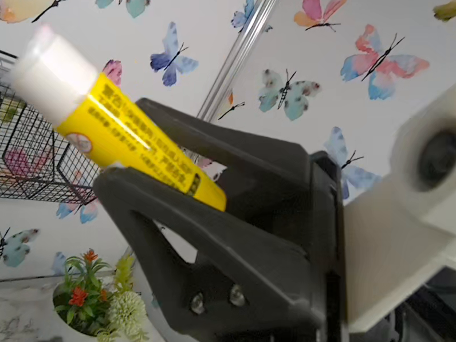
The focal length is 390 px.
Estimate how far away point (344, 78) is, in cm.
79.1
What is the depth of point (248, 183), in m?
0.146
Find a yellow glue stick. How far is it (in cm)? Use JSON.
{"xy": [81, 101], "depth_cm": 11.0}
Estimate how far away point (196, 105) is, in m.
0.950
